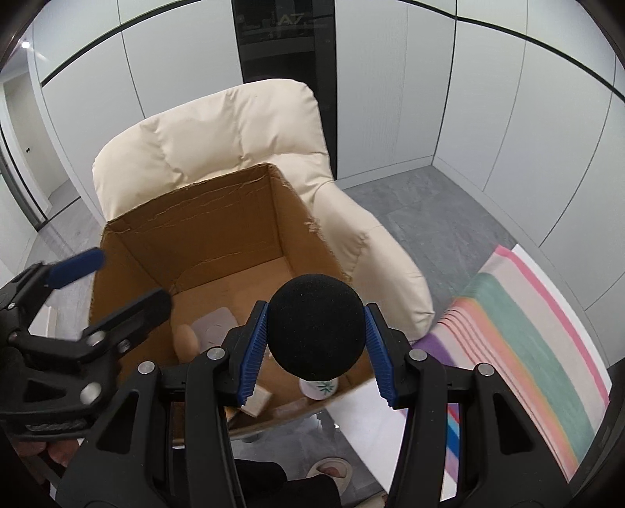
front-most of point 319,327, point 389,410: Point 319,327.
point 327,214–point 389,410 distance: 34.2 centimetres.
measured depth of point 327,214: 43.9 centimetres.
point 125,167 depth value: 35.0 centimetres.
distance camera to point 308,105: 43.0 centimetres.
